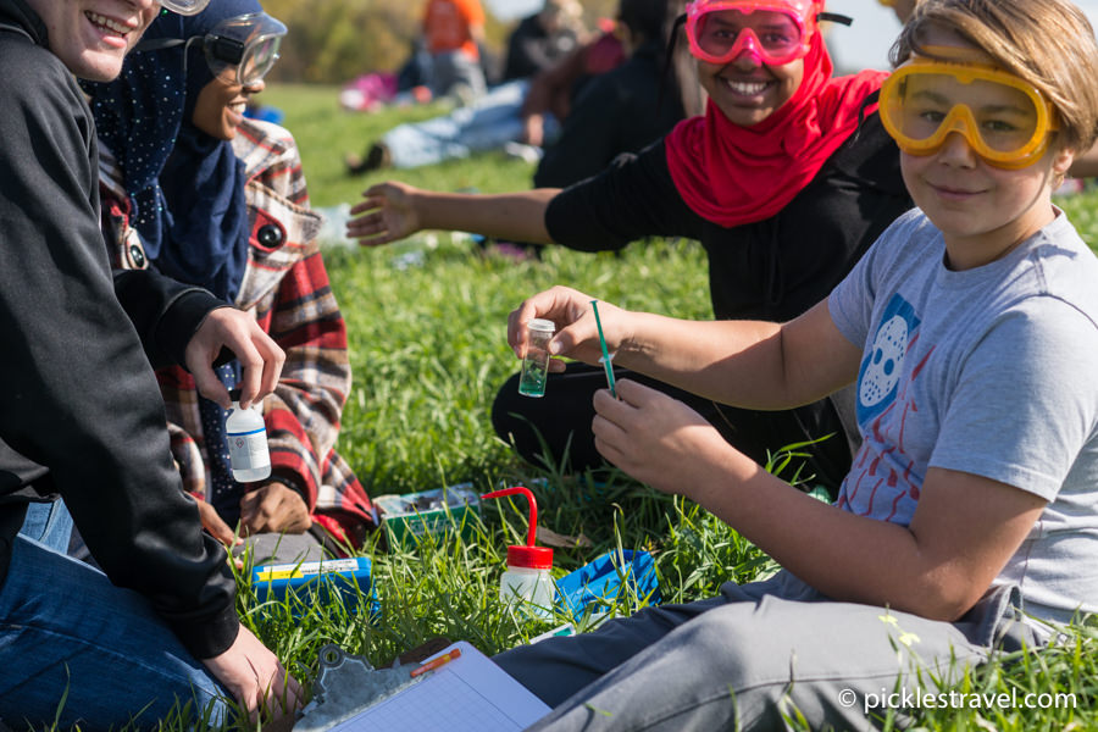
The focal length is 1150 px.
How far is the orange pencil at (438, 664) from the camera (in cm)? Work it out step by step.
Edge pixels: (410, 676), (461, 651)
Actual span across the view ≈ 10.3 cm
Span in the image = √((461 - 410)² + (676 - 651)²) = 57 px
Depth = focal length × actual span / span in the image = 1150 × 10.3 / 57 = 207.8 cm
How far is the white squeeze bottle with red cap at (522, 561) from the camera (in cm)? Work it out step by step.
Edge pixels: (511, 487), (533, 617)
Actual span across the view ≈ 28.9 cm
Span in the image = √((533 - 511)² + (617 - 487)²) = 132 px
Depth = focal length × actual span / span in the image = 1150 × 28.9 / 132 = 251.8 cm
